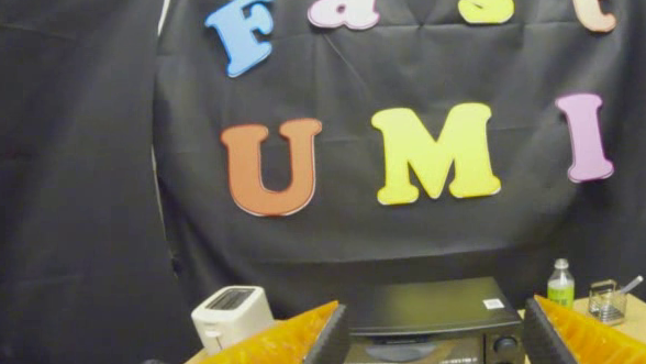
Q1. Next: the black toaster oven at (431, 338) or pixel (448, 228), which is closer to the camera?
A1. The black toaster oven at (431, 338), by the look of it.

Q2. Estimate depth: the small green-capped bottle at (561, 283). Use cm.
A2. 60.9 centimeters from the camera.

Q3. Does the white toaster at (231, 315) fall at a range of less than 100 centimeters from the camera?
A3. Yes.

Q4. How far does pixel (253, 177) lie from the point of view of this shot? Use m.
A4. Roughly 1.077 meters from the viewpoint.

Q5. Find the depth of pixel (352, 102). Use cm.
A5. That's 102.7 centimeters.

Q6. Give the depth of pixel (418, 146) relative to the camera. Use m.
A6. That's 0.981 meters.

